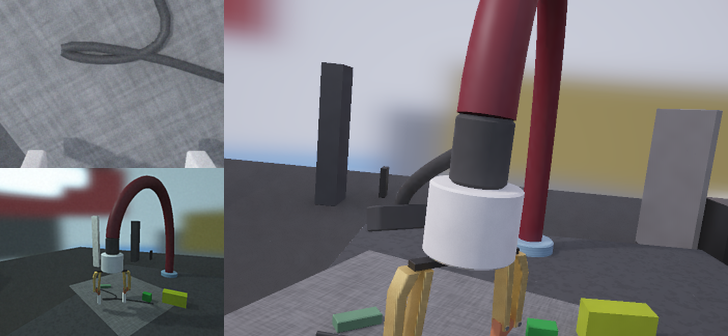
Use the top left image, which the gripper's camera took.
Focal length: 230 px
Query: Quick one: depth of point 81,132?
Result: 0.15 m
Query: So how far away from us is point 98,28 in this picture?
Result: 0.13 m
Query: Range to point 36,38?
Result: 0.13 m
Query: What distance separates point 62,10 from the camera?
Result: 0.13 m
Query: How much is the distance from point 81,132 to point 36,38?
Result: 0.07 m
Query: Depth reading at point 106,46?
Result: 0.13 m
